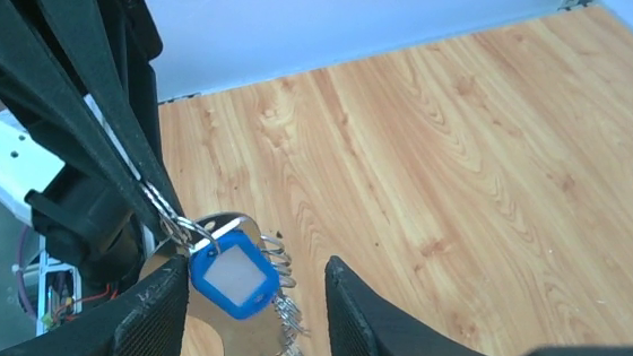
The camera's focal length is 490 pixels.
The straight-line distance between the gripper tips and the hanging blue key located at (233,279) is 9 millimetres.
